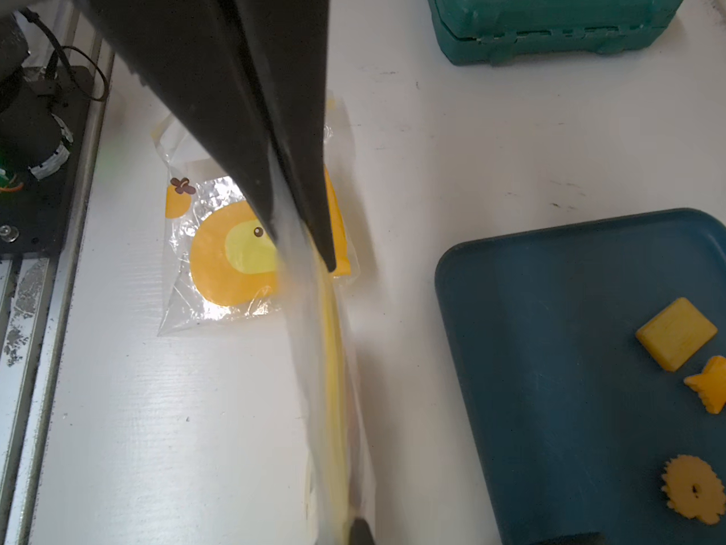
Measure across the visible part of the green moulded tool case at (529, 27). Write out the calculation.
Real size ≈ 24.2 cm
Edge pixels: (434, 27), (666, 27)
Size in pixels = 666 − 434 = 232 px
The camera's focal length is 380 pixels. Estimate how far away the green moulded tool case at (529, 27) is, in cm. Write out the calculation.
Distance from the camera = focal length × real size ÷ size in pixels = 380 × 24.2 ÷ 232 = 39.6 cm
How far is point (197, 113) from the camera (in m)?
0.076
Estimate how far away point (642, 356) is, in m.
0.300
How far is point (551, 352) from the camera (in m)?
0.299
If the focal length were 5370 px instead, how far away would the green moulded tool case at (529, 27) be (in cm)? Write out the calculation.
Distance from the camera = focal length × real size ÷ size in pixels = 5370 × 24.2 ÷ 232 = 560.1 cm
